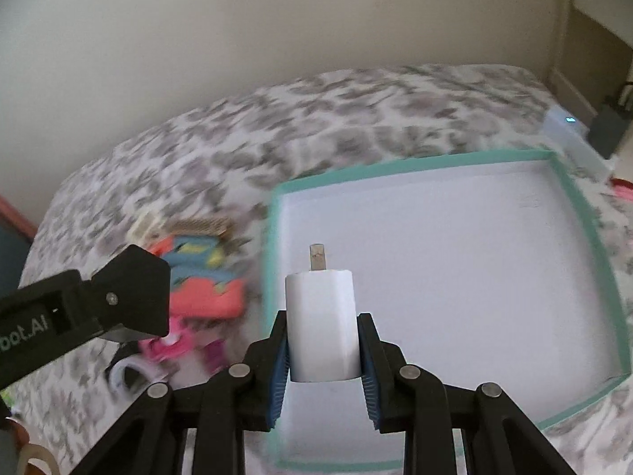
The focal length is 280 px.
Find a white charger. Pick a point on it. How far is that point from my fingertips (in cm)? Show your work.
Where the fingertips would meet: pixel (323, 323), depth ~ 12.9 cm
White charger: pixel (322, 328), depth ~ 10.0 cm
Ahead = object depth - fingertip depth = 10.0 - 12.9 = -2.9 cm
Right of the fingertips ~ -0.1 cm
Down from the fingertips ~ -0.6 cm
Total distance = sqrt(ahead**2 + right**2 + down**2) = sqrt((-2.9)**2 + (-0.1)**2 + (-0.6)**2) = 3.0 cm
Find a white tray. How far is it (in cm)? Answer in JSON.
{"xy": [478, 264], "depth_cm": 19.7}
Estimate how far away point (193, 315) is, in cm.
20.5
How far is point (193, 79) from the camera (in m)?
0.417
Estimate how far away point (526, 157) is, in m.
0.208
